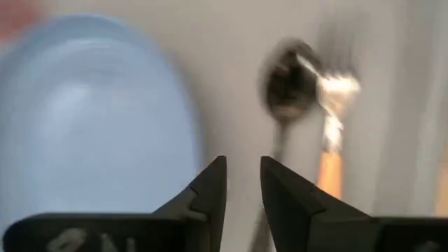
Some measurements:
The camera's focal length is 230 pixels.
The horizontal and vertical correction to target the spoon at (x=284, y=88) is 3.2 centimeters right and 2.5 centimeters up.
